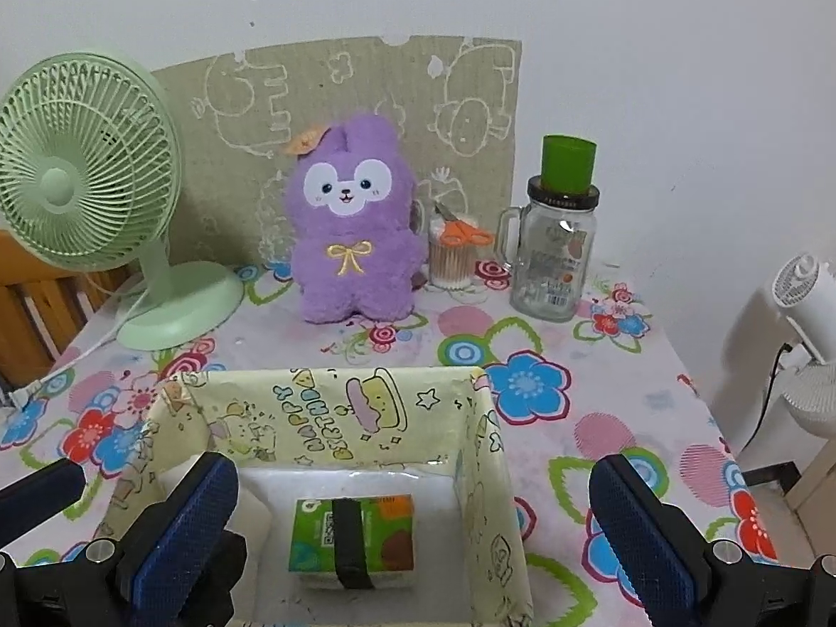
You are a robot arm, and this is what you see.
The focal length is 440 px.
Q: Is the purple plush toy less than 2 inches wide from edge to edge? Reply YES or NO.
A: NO
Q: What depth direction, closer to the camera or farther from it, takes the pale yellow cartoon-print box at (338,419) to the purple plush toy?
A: farther
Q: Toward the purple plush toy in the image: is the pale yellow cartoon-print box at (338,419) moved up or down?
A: up
